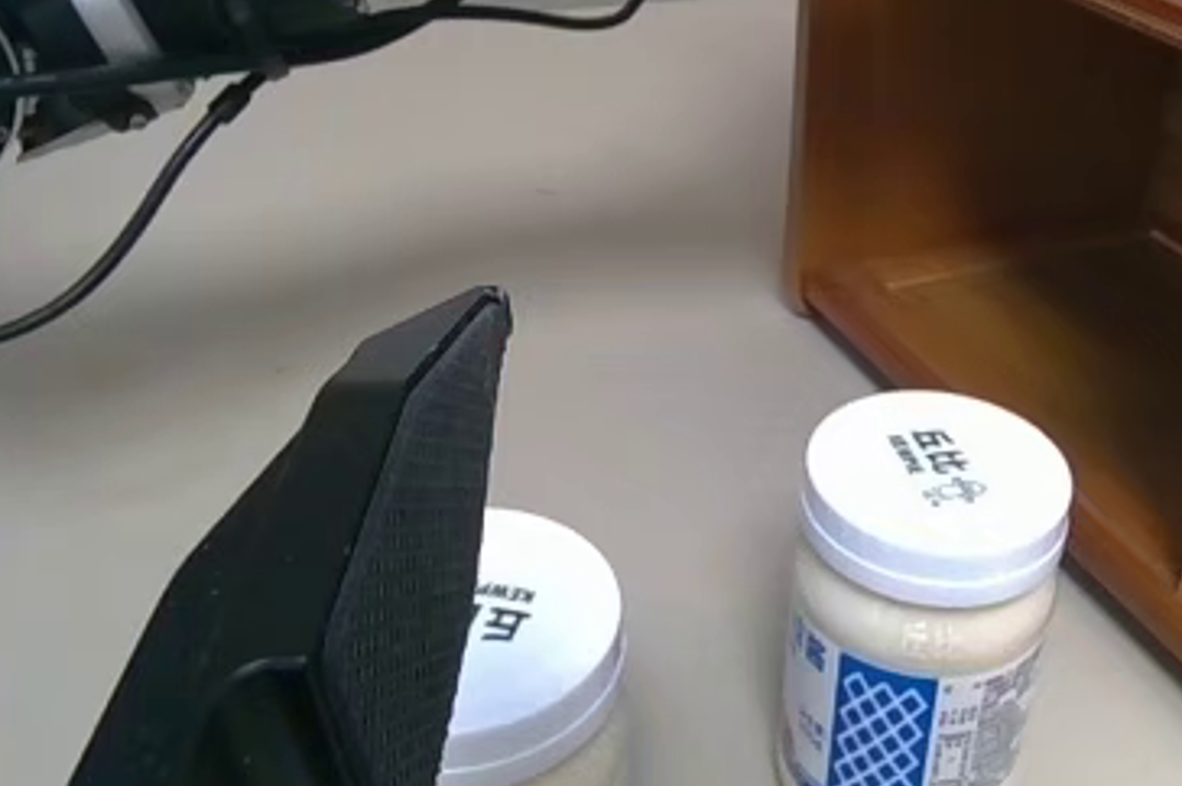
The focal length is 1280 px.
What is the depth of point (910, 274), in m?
0.47
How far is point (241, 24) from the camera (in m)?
0.30
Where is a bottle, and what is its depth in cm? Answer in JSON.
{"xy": [936, 498], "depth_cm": 25.0}
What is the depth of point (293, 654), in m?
0.07
